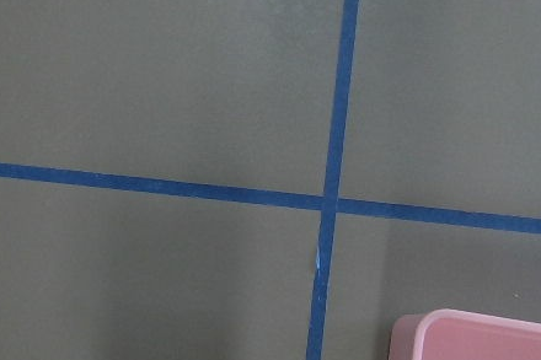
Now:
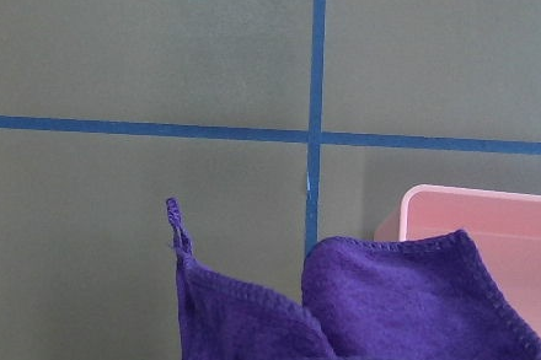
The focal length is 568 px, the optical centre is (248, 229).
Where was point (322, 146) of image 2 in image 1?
[338, 216]
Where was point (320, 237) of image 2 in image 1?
[327, 326]
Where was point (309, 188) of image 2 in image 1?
[318, 265]
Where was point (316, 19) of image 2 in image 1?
[342, 59]
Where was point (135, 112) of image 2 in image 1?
[123, 163]
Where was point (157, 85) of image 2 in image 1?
[150, 133]
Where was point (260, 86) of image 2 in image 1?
[268, 139]
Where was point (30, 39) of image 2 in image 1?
[10, 73]
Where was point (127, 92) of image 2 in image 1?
[114, 140]
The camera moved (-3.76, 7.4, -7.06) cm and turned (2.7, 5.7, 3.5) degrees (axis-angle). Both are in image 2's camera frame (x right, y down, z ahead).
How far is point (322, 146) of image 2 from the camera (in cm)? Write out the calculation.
Match in image 1: (338, 216)
Lens distortion: small
Corrected for the turn = (338, 216) rotated by (-2.7, -5.7, -3.5) degrees = (281, 239)
Disparity in y = 239 - 146 = 93 px
Pixels from centre = 239 - 229 = 10 px
Depth = (focal length × move down - pixels from centre × move ahead) / disparity = (568 × 7.4 - 10 × (-7.06)) / 93 = (4203.2 - (-70.6)) / 93 = 4273.8 / 93 = 46.0 cm
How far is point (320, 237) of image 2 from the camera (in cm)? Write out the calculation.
Match in image 1: (327, 326)
Lens distortion: small
Corrected for the turn = (327, 326) rotated by (-2.7, -5.7, -3.5) degrees = (277, 349)
Disparity in y = 349 - 237 = 112 px
Pixels from centre = 349 - 229 = 120 px
Depth = (focal length × move down - pixels from centre × move ahead) / disparity = (568 × 7.4 - 120 × (-7.06)) / 112 = (4203.2 - (-847.2)) / 112 = 5050.4 / 112 = 45.1 cm
